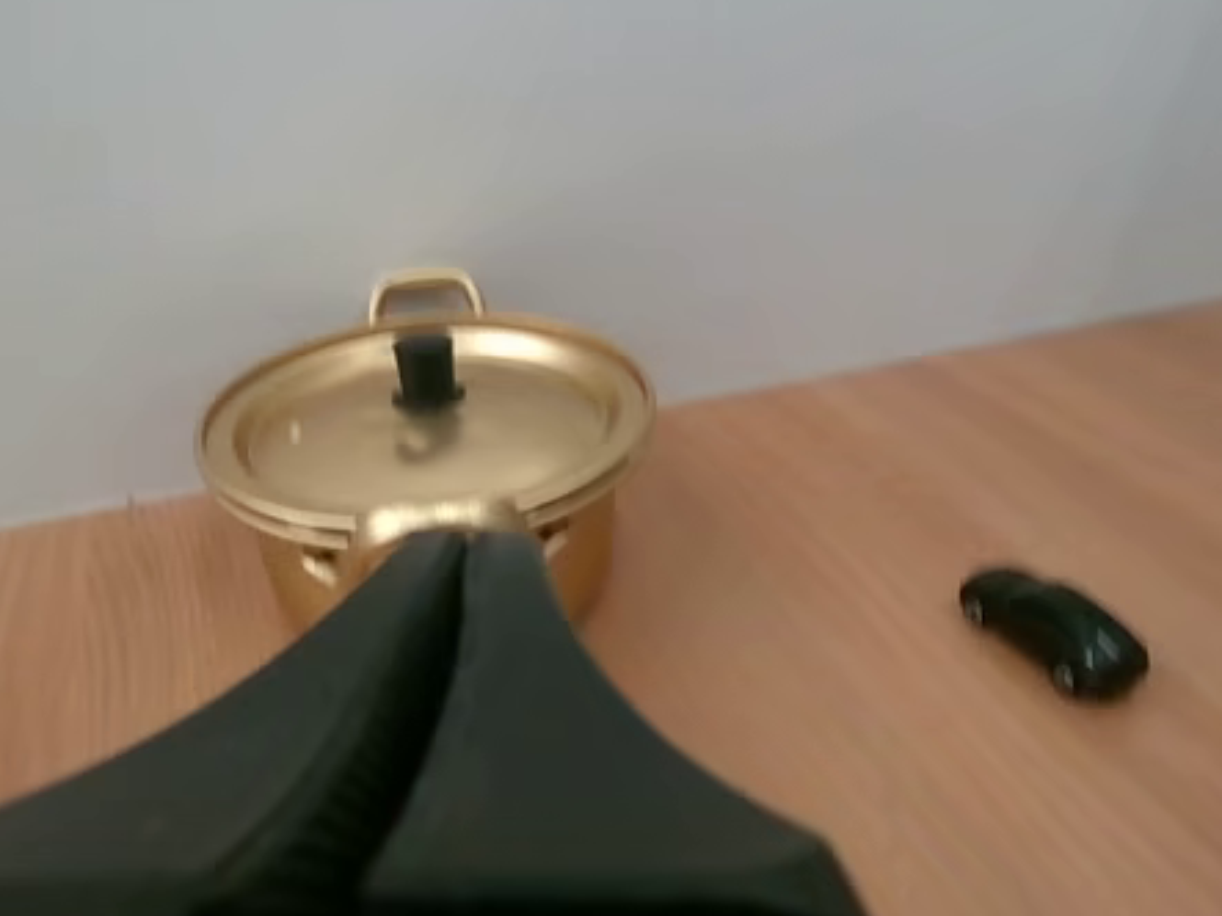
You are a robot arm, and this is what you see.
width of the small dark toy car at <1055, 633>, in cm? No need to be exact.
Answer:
3 centimetres
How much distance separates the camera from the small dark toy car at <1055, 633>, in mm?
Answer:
355 millimetres
